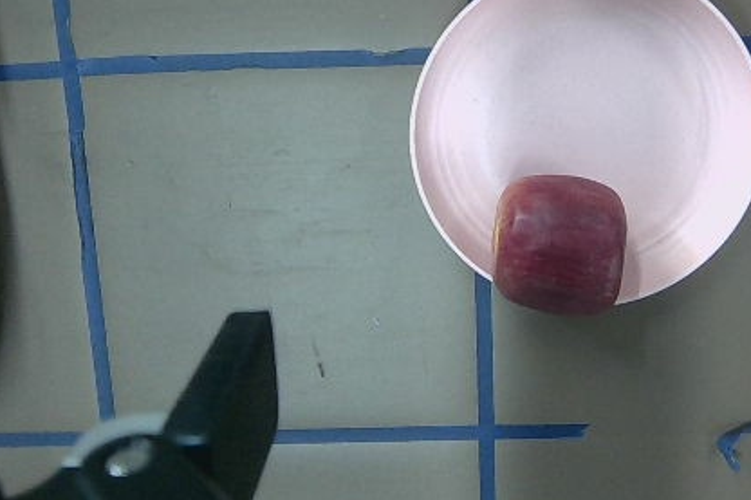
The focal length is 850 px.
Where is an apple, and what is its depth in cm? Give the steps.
Location: (560, 244)
Opposite edges: (559, 175), (559, 313)
Span in pixels = 313 - 175 = 138 px
Real span: about 7.2 cm
Depth = focal length * real span / span in pixels = 850 * 7.2 / 138 = 44.3 cm
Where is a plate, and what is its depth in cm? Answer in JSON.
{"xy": [596, 85], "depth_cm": 48.1}
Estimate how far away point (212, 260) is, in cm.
51.0
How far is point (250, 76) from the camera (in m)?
0.488
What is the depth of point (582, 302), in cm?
44.1
